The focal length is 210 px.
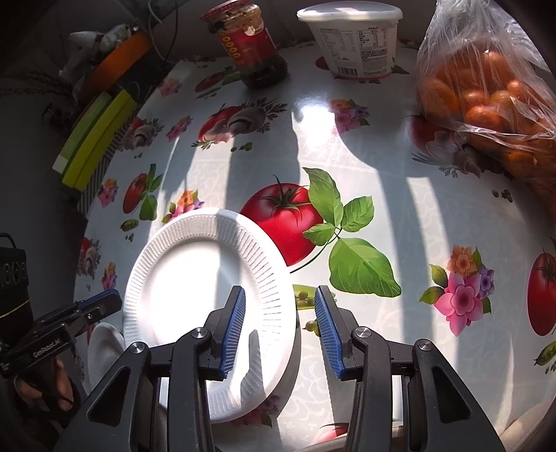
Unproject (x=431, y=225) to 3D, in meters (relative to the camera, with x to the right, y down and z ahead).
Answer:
(0.104, -0.007, 0.117)

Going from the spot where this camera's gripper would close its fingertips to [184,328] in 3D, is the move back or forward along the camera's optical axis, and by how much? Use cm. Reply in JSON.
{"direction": "forward", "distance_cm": 3.0}

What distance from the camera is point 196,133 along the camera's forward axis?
0.251m

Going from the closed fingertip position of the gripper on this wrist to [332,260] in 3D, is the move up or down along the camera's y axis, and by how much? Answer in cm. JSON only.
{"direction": "up", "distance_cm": 2.1}

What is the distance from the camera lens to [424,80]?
113 mm

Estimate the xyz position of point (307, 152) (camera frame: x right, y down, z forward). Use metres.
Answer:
(0.025, -0.072, 0.172)

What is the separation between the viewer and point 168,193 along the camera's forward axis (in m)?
0.226

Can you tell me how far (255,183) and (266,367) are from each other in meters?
0.145

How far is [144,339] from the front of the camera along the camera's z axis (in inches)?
6.11

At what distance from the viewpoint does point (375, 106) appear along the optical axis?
0.539 ft

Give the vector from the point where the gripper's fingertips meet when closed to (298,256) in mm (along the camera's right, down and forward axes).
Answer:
(13, -23, 16)

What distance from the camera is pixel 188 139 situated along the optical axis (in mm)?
254

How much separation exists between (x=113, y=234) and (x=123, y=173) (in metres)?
0.127

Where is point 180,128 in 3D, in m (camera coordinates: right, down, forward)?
(-0.151, -0.169, 0.279)

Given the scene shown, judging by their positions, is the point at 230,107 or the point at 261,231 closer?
the point at 261,231

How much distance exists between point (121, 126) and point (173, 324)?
52.1cm

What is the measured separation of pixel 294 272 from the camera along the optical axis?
14.3 centimetres

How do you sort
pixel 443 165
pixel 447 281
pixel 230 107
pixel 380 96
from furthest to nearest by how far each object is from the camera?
pixel 230 107, pixel 380 96, pixel 443 165, pixel 447 281

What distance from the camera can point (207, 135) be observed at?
9.34 inches

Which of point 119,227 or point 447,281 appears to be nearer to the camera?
point 447,281

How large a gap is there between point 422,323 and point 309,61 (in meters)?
0.337

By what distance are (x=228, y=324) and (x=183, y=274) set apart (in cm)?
11.2

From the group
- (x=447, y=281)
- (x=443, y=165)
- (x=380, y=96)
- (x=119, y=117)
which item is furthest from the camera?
(x=119, y=117)

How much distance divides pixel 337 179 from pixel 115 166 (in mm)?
394

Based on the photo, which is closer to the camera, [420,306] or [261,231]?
[420,306]

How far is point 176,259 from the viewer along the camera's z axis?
0.186 metres

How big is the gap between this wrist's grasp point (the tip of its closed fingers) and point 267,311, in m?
0.019
